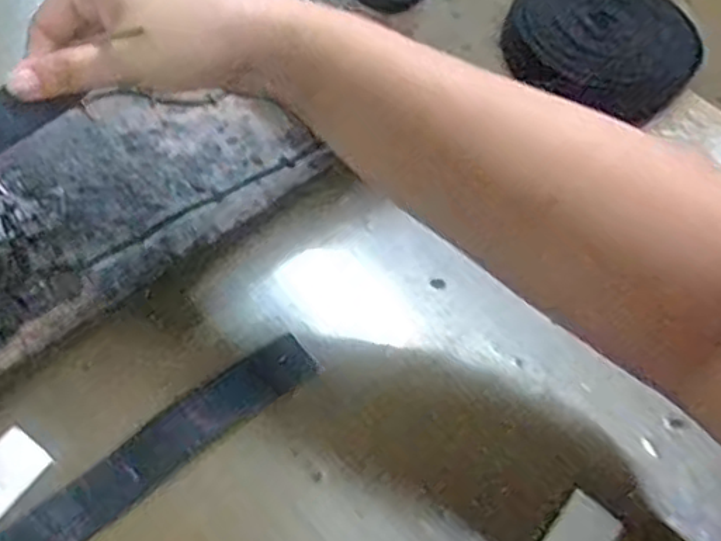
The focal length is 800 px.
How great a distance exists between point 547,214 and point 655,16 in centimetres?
30.9

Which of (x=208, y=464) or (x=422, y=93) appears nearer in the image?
(x=422, y=93)

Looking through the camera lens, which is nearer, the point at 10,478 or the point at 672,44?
the point at 10,478

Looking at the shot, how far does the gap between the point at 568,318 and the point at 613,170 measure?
0.067m

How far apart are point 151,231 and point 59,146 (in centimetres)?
7.6

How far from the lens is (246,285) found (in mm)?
429

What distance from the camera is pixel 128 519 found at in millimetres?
367

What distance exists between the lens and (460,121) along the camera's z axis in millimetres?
318

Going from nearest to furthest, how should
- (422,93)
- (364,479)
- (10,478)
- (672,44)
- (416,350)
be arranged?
(422,93) → (10,478) → (364,479) → (416,350) → (672,44)

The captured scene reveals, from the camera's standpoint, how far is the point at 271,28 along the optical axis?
0.307 meters

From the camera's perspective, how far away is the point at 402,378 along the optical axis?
432mm

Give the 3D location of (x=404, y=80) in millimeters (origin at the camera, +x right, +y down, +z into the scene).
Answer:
(16, -75, 314)

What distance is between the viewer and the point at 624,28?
565mm

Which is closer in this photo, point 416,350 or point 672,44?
point 416,350

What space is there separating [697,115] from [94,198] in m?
0.393

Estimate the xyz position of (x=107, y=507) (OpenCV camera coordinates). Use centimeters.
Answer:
(-11.8, 11.0, 36.6)

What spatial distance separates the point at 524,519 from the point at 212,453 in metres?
0.153

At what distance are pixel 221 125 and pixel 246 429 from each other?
177 mm

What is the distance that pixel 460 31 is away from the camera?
56.9 centimetres

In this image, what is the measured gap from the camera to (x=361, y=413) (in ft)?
1.368

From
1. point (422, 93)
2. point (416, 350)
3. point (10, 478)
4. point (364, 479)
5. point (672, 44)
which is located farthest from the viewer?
point (672, 44)

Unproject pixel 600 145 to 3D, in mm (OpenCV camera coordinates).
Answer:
(89, -48, 315)

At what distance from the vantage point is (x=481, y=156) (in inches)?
12.66
